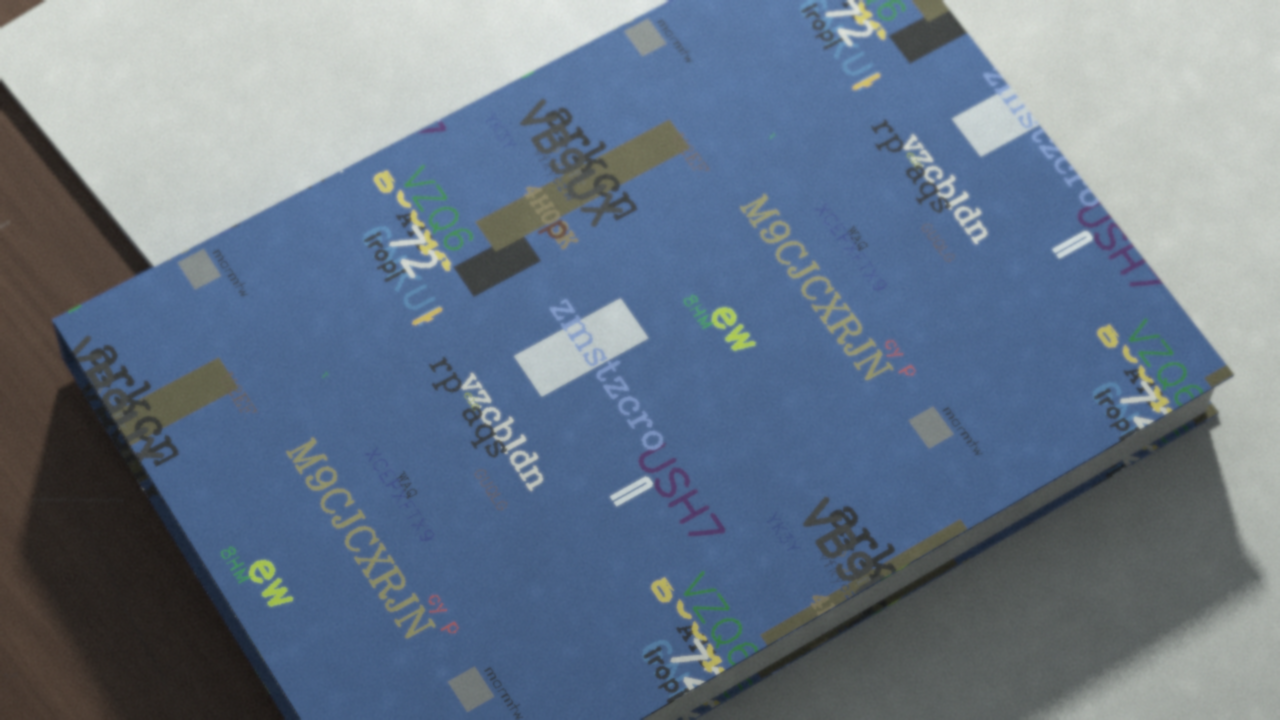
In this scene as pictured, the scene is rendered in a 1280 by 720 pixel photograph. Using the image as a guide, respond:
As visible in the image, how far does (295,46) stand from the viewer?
68.6 cm

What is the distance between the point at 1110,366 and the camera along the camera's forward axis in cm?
64.0

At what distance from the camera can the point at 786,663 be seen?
62.9cm

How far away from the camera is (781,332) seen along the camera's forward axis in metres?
0.641

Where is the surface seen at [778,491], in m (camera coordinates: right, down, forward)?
(0.025, 0.023, 0.627)

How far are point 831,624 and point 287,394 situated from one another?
0.349 feet

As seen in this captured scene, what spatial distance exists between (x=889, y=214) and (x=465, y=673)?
4.73 inches

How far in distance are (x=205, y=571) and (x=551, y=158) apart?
0.101 meters

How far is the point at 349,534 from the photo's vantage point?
0.621 m

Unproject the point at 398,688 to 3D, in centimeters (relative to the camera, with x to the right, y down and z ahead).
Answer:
(-4.2, 5.7, 60.8)

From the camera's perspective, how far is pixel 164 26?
68.7cm

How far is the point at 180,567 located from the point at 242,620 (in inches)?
1.18

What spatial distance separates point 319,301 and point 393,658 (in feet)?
0.235

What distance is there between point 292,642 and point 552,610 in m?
0.046

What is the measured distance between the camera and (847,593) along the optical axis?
61.8 cm

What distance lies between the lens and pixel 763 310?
0.643 metres

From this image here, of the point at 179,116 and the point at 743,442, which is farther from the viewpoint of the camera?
the point at 179,116

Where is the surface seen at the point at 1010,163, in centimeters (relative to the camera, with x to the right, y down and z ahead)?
(7.0, -3.7, 65.9)

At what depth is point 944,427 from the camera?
2.079 ft
